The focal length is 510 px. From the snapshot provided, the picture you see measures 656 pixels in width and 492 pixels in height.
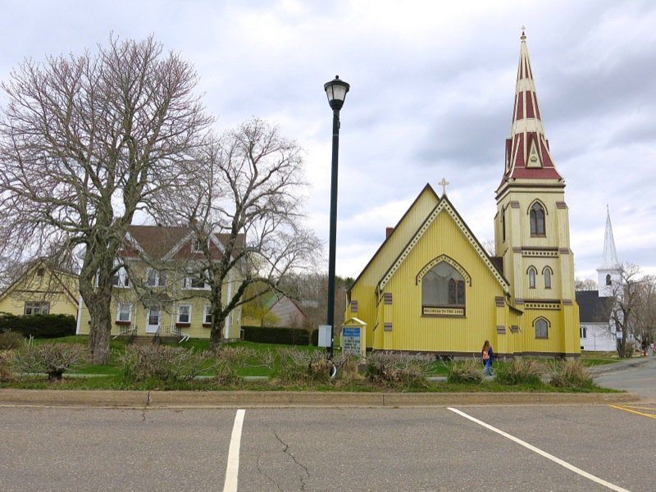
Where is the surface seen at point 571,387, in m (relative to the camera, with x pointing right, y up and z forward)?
(5.89, -3.42, 12.37)

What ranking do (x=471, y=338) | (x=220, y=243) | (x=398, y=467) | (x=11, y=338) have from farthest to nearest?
(x=220, y=243) → (x=471, y=338) → (x=11, y=338) → (x=398, y=467)

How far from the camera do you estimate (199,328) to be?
134 feet

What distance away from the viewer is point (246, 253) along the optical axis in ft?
92.1

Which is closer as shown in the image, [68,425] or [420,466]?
[420,466]

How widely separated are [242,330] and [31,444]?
136 feet

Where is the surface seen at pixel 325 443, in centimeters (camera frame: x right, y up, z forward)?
(-3, -287, 743)

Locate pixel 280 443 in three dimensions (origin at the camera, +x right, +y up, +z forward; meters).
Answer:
(-0.68, -2.84, 7.34)

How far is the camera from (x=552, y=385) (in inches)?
492

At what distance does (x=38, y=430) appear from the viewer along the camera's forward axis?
7668 millimetres

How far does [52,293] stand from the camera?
2070cm

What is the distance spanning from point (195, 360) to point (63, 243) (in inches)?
408

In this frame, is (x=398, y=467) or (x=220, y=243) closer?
(x=398, y=467)

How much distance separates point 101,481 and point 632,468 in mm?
6397

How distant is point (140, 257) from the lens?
67.5 feet

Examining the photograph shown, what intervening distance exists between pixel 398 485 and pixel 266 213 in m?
23.5

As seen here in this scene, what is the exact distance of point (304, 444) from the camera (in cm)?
730

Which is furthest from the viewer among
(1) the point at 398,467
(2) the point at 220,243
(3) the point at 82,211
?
(2) the point at 220,243

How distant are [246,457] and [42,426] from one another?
3.64m

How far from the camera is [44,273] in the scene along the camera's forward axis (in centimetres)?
2095

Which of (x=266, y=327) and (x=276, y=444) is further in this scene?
(x=266, y=327)

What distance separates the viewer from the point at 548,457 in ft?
22.8

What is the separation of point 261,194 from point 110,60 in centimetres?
1073
